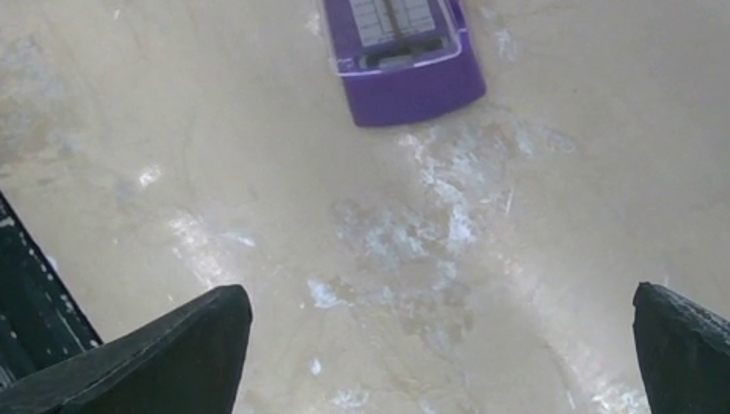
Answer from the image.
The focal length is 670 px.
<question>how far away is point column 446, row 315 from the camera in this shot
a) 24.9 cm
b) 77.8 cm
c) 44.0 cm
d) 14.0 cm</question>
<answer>c</answer>
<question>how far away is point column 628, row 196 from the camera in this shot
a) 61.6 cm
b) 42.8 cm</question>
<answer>b</answer>
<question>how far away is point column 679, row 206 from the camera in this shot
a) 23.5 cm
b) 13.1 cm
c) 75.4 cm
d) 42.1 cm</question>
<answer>d</answer>
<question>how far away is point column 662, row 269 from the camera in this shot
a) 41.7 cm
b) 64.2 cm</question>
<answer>a</answer>
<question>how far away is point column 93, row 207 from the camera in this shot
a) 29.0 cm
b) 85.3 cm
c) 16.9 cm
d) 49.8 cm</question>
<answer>d</answer>
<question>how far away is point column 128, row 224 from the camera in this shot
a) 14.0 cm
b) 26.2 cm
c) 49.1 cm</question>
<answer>c</answer>
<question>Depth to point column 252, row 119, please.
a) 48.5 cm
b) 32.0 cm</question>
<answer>a</answer>
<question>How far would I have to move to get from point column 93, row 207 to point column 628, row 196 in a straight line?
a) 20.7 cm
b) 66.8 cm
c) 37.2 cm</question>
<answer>c</answer>
